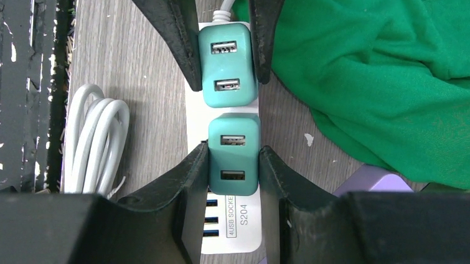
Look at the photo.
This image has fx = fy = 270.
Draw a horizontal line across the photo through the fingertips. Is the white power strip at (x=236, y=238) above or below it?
In the photo, the white power strip at (x=236, y=238) is below the fingertips.

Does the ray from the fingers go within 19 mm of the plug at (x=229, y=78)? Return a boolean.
false

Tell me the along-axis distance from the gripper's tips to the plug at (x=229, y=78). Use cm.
The plug at (x=229, y=78): 1.4 cm.

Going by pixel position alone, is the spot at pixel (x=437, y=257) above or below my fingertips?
The spot at pixel (x=437, y=257) appears below the fingertips in the image.

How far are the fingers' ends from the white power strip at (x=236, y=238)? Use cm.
It's 7.3 cm.

